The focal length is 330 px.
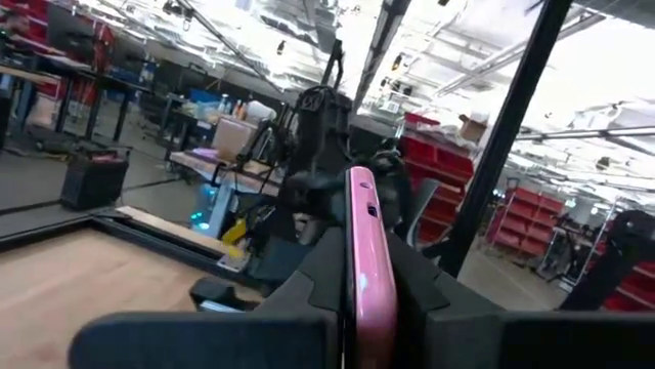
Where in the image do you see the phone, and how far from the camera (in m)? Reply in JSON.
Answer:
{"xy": [365, 246], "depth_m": 0.082}

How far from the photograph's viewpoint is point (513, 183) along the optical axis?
15.968ft

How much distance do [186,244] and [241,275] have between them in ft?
0.506

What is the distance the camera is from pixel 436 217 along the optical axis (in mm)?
4833

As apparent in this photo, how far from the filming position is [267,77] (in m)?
5.087

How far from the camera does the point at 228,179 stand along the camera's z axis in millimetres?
2230

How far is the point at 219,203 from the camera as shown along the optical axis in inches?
90.04

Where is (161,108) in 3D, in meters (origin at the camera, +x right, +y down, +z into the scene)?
(-2.508, -1.171, 4.894)

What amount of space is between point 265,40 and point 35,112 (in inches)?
119.88

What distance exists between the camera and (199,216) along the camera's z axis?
8.405 ft

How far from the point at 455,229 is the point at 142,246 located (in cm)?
65.0

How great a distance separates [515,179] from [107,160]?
16.581 feet

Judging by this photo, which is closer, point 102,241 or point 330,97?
point 330,97

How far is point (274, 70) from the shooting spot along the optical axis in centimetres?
506.9

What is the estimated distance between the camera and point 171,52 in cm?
492.2

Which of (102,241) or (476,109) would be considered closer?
(102,241)

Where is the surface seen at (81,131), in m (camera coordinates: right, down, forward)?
(-3.153, -0.701, 4.158)

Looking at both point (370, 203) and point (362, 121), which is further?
point (362, 121)
